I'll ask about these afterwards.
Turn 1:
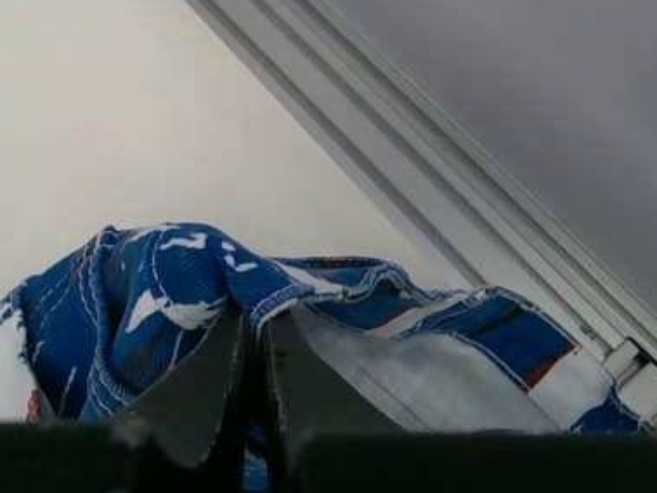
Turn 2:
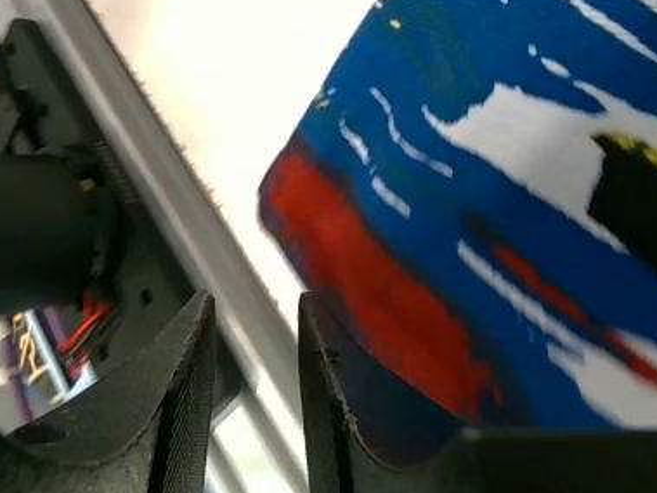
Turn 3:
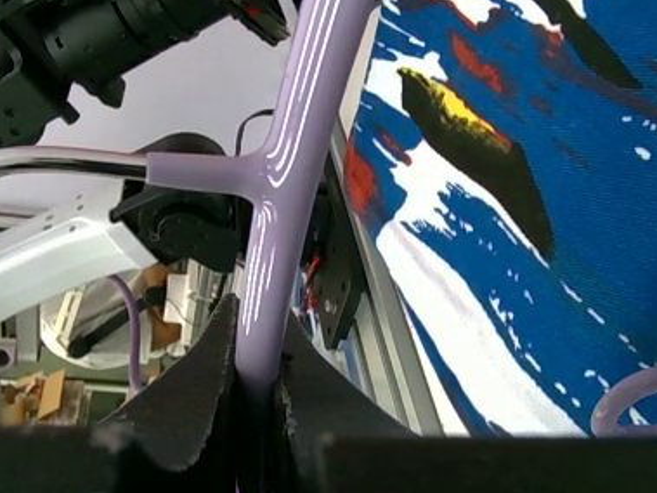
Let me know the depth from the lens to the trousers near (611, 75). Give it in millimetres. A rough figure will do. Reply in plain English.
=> 180 millimetres or so.
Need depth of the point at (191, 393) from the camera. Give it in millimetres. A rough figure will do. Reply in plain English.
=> It's about 90 millimetres away.
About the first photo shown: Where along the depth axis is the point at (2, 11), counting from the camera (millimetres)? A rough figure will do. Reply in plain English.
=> 496 millimetres or so.
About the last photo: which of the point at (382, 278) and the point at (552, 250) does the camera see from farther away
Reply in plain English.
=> The point at (382, 278) is the more distant one.
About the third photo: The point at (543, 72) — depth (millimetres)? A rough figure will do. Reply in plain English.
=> Roughly 211 millimetres from the viewpoint.
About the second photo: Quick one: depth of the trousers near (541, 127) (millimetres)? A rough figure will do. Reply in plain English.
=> Approximately 137 millimetres.
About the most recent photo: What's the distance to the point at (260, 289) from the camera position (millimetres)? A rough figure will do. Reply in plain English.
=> 96 millimetres from the camera.
